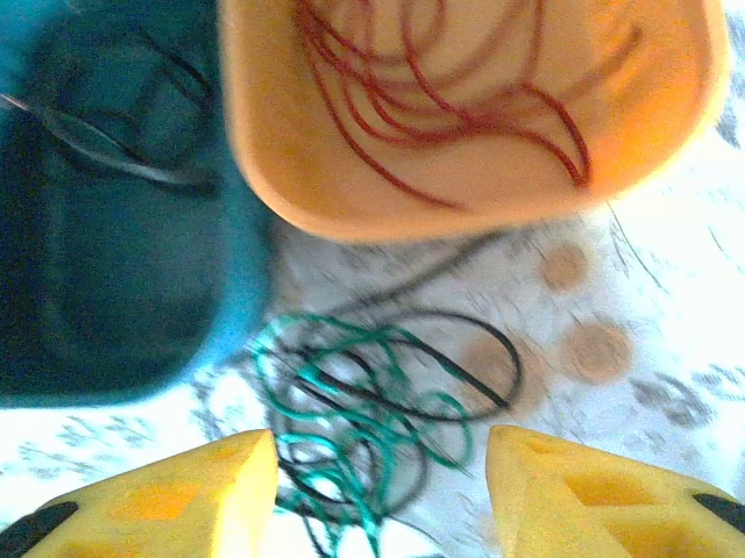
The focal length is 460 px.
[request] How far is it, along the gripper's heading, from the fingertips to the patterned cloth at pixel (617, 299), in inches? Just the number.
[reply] 4.0
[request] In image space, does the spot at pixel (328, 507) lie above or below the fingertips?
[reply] below
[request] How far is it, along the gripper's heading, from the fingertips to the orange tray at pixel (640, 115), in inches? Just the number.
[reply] 4.5
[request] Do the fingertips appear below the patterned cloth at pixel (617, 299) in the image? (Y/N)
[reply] Y
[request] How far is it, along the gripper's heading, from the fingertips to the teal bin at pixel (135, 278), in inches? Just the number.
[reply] 6.1
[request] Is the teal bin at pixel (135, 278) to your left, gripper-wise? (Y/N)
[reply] Y
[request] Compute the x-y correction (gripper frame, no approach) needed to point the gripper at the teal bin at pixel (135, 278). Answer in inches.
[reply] left: 5.1 and down: 1.3
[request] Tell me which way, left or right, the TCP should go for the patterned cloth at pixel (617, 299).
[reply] right
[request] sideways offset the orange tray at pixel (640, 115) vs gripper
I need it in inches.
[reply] right: 4.0
